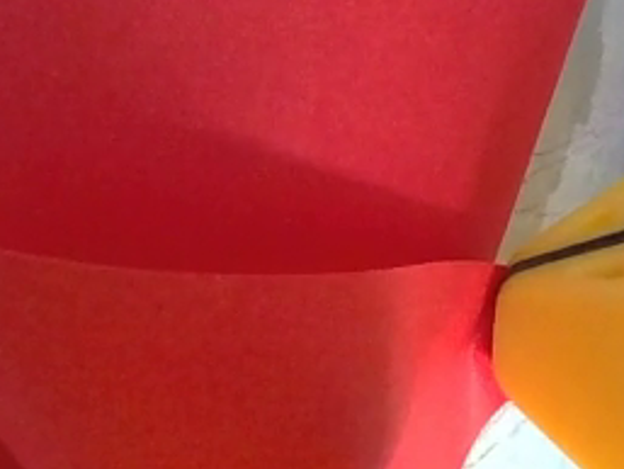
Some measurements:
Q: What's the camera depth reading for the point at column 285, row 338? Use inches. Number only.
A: 4.0
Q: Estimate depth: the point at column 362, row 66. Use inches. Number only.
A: 3.8
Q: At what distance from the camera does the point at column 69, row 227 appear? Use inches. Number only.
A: 3.2
